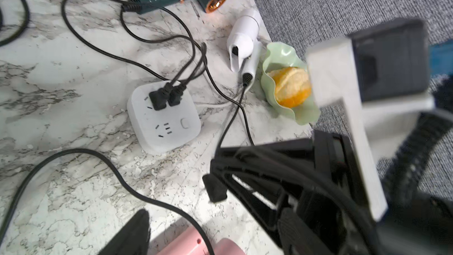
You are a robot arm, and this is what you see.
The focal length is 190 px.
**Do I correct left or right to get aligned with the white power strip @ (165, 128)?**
Left, that's it.

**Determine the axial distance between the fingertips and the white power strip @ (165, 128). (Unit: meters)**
0.168 meters forward.

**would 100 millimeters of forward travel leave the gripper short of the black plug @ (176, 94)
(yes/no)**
yes

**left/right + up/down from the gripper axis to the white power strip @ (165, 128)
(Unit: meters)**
It's 0.066 meters left and 0.054 meters down in the gripper's frame.

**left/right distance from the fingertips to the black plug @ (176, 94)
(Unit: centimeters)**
Probably 5.0 centimeters left.

